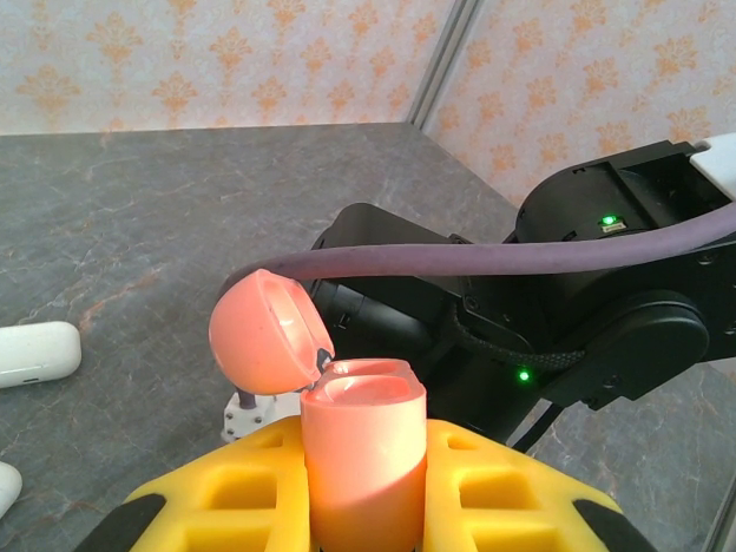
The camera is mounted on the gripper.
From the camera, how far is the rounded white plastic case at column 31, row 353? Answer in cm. 30.5
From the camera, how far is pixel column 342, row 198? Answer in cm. 61.5
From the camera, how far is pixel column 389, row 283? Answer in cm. 17.1
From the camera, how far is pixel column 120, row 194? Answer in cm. 47.7
